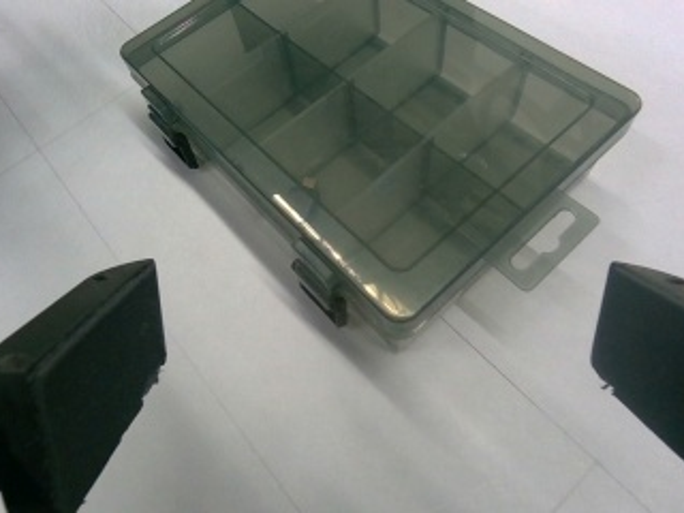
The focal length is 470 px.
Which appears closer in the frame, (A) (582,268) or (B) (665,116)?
(A) (582,268)

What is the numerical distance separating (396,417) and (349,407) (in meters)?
0.02

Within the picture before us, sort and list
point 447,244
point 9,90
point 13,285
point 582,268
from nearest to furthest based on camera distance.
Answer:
1. point 447,244
2. point 582,268
3. point 13,285
4. point 9,90

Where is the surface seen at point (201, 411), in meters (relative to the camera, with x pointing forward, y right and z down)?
(0.192, -0.058, 0.065)

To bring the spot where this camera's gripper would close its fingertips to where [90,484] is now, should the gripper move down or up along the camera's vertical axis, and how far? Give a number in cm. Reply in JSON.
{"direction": "down", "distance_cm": 2.8}

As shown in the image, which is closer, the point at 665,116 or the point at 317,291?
the point at 317,291

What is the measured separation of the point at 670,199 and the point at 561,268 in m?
0.06

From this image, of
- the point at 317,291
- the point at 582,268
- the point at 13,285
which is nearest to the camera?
the point at 317,291

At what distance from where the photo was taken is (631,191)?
0.705 feet

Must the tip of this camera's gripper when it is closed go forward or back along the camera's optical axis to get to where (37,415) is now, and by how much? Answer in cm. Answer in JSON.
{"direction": "back", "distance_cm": 5.4}

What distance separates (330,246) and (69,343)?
108 millimetres

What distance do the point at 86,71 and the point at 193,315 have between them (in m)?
0.19

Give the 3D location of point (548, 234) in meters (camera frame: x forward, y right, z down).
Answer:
(0.171, 0.076, -0.008)

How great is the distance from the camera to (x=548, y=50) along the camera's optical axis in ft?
0.65

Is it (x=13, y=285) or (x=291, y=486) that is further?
(x=13, y=285)

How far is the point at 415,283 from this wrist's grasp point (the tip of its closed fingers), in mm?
46

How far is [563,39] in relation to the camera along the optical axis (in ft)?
0.85

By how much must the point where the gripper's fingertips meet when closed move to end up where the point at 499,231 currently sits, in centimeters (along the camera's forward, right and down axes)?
(5.0, 4.8, -1.5)

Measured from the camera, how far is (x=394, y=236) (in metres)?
0.22

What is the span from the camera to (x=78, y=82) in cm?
28.8

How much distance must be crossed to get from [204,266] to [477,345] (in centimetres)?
12.9

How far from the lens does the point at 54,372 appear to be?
6.1cm

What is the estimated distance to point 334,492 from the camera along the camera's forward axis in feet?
0.57

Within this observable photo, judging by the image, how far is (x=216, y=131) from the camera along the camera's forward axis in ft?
0.64

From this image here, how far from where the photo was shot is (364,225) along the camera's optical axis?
199 millimetres

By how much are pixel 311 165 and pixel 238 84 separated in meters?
0.05

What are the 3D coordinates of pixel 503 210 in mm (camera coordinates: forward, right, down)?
(166, 57, -16)
